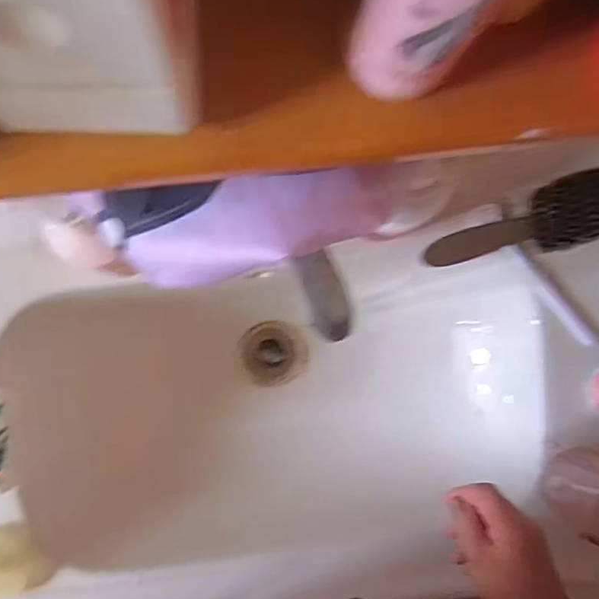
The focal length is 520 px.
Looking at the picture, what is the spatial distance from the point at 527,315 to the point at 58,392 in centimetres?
50.0

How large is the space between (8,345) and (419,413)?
1.486 feet

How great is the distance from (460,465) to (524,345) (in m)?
0.147

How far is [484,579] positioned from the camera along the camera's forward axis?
388mm

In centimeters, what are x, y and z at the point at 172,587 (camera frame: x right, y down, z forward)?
(-13.3, 30.2, 49.1)

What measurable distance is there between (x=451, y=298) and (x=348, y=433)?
0.189 metres

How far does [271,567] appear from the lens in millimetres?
524

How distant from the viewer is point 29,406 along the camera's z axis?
53.1cm

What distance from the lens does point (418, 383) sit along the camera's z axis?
0.596 metres

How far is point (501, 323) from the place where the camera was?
1.830ft

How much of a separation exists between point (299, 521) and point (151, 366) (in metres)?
0.255

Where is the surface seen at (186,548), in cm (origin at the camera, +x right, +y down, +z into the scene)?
(-12.5, 27.7, 52.9)

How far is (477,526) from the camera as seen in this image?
0.407 m

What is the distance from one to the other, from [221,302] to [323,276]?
1.020 feet

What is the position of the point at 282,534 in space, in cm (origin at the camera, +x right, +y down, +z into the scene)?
(-1.8, 27.0, 55.0)

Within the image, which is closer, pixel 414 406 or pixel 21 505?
pixel 21 505

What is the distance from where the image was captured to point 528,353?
548mm

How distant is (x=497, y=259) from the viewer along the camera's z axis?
21.56 inches

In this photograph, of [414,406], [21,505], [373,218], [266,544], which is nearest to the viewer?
[373,218]

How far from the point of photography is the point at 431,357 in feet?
1.943

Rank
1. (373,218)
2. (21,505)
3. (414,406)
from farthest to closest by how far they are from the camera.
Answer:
(414,406)
(21,505)
(373,218)

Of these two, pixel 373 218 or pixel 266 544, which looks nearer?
pixel 373 218

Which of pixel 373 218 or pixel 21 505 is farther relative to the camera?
pixel 21 505
